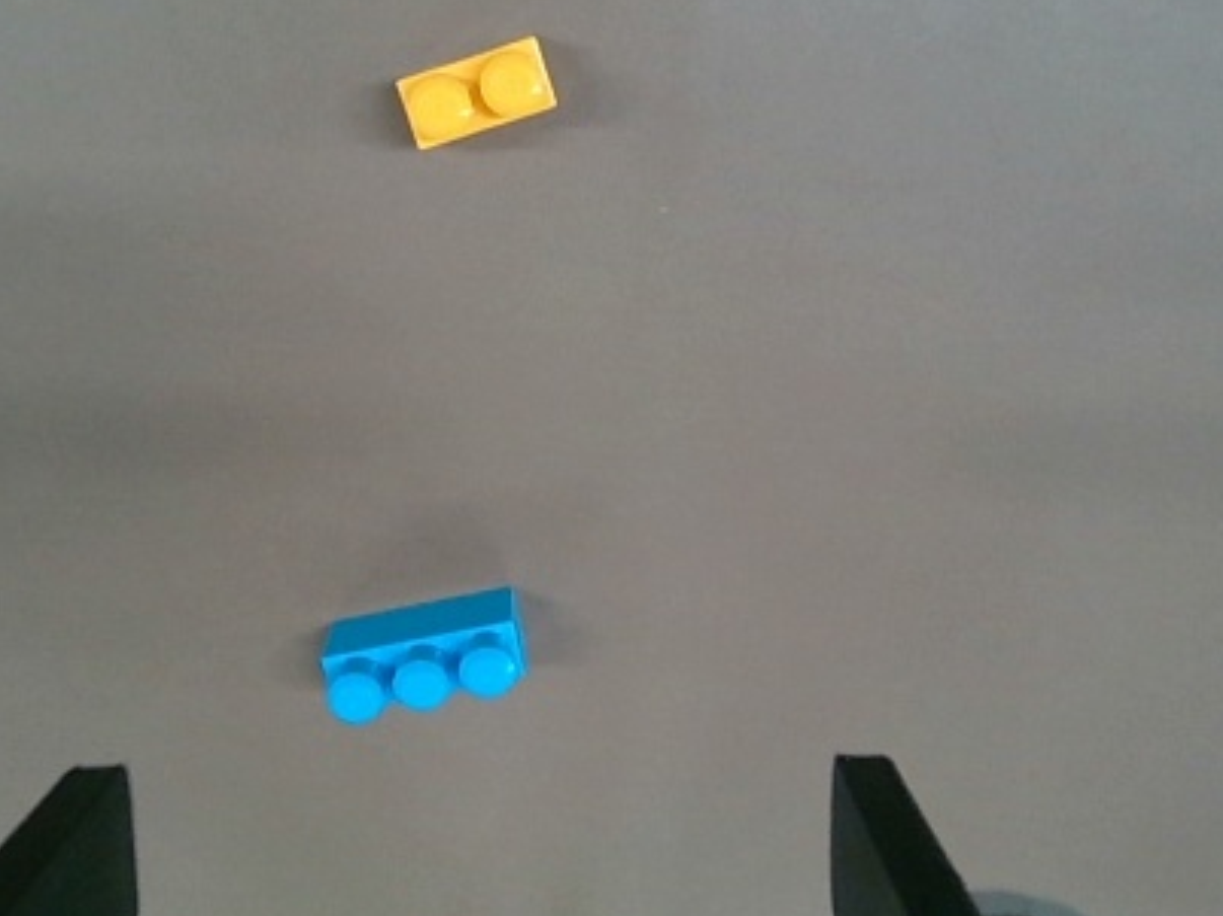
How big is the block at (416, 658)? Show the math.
Physical size ≈ 9.6 cm
Opposite edges: (325, 677), (525, 637)
Size in pixels = √((525 - 325)² + (677 - 637)²) = 204 px
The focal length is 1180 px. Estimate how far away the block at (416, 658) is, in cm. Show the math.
Distance from the camera = focal length × physical size / size in pixels = 1180 × 9.6 / 204 = 55.5 cm
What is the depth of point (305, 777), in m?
0.626
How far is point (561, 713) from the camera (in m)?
0.623
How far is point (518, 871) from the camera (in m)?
0.650
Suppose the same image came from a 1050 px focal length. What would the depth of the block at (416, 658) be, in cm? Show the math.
Distance from the camera = focal length × physical size / size in pixels = 1050 × 9.6 / 204 = 49.4 cm
